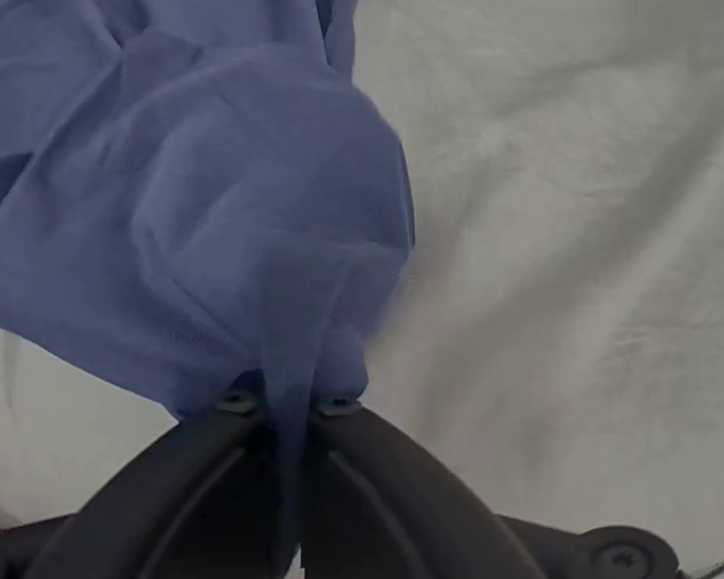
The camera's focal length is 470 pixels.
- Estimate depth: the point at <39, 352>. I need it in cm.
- From where the picture was taken, the point at <39, 352> is about 14.8 centimeters away.
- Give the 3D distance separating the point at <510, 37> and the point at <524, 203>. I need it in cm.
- The point at <510, 37> and the point at <524, 203> are 12.6 centimeters apart.
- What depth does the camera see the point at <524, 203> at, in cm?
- The depth of the point at <524, 203> is 20.0 centimeters.
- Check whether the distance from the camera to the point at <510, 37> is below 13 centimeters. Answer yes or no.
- No.
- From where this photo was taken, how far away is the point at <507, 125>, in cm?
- From the viewpoint of this photo, the point at <507, 125> is 21.8 centimeters away.
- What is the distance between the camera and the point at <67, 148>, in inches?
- The estimated depth of the point at <67, 148> from the camera is 6.4 inches.
